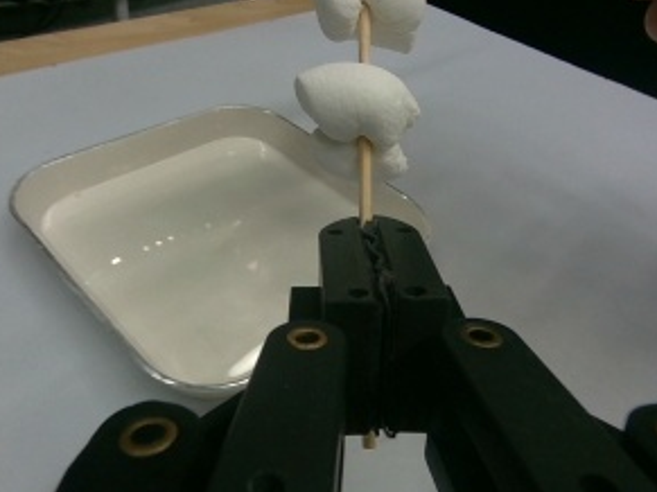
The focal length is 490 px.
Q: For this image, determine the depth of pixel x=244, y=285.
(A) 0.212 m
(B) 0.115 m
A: A
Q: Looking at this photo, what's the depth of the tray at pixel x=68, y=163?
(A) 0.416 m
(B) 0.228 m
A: B
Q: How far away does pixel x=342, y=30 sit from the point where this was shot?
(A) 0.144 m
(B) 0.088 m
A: A
